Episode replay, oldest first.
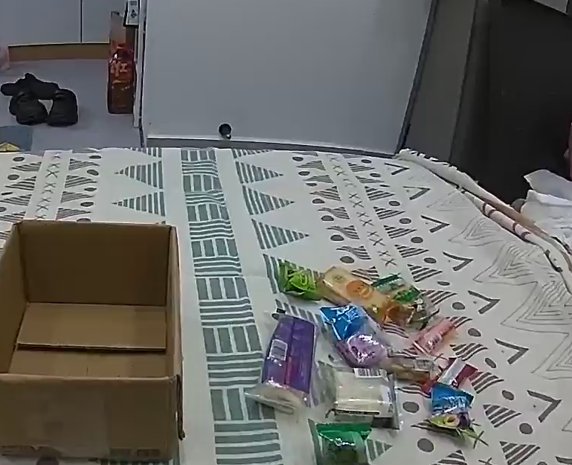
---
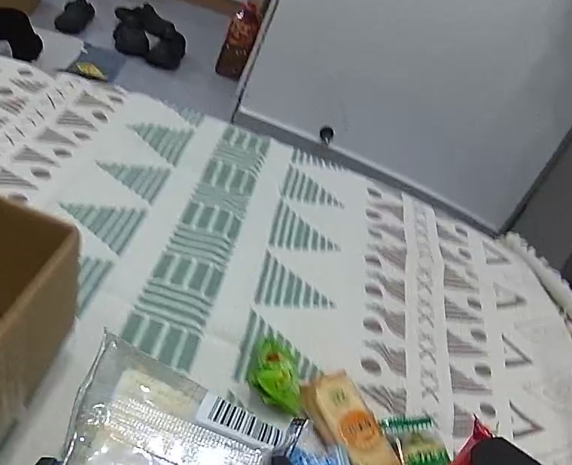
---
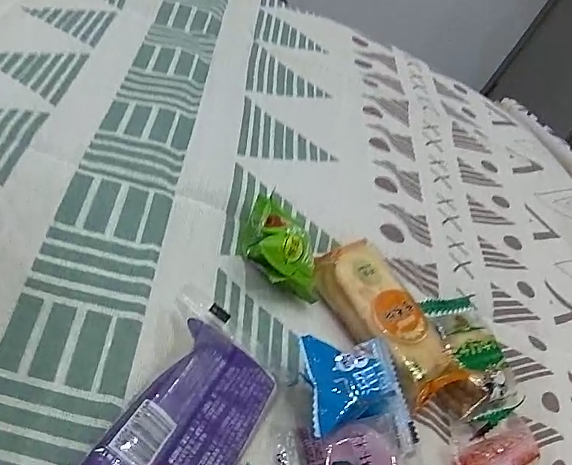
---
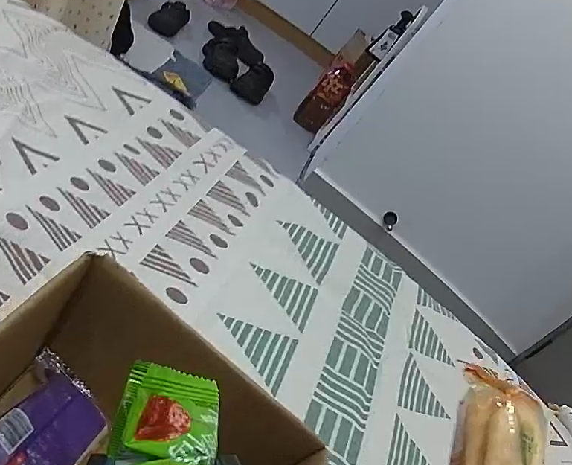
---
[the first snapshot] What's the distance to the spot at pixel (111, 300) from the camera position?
Around 509 mm.
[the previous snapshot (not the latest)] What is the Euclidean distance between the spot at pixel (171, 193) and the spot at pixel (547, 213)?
Close to 342 mm.
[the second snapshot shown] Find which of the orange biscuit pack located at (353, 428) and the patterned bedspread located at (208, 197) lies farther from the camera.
It's the patterned bedspread.
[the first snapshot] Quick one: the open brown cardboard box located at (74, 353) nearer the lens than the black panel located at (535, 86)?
Yes.
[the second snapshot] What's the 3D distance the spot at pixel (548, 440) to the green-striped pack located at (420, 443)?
Approximately 159 mm.
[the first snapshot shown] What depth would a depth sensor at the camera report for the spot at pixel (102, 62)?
Around 2543 mm.
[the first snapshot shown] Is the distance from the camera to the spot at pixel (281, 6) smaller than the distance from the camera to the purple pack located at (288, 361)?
No.
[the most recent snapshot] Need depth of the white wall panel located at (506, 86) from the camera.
Close to 1349 mm.
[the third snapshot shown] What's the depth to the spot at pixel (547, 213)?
I'd say 456 mm.
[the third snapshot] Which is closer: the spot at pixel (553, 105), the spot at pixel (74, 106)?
I'd say the spot at pixel (74, 106).
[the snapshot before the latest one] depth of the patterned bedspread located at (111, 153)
Roughly 283 mm.
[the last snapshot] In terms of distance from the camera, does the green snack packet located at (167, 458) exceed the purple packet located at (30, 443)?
No.
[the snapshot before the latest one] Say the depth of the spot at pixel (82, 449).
It's about 173 mm away.
